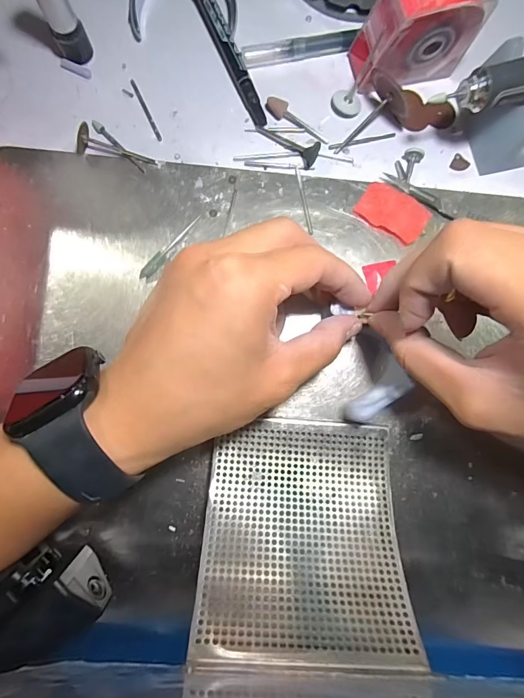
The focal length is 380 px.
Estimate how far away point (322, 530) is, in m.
0.183
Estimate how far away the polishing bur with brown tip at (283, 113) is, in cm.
23.8
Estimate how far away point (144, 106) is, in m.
0.234
